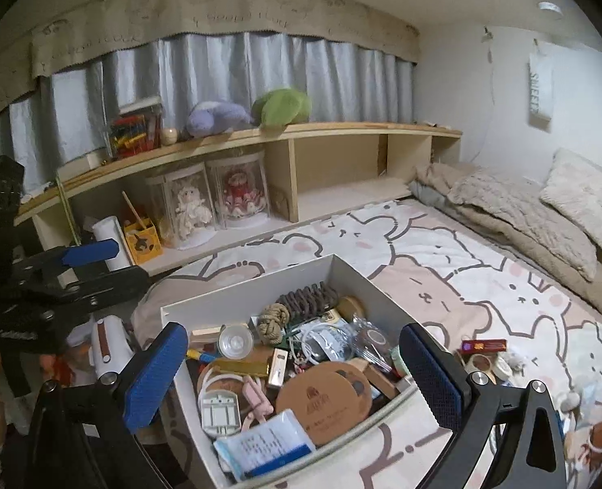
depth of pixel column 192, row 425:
7.5in
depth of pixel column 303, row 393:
10.2in
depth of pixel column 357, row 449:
9.6in
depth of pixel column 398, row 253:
25.4in
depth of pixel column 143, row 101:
15.2in
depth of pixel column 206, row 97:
27.7in
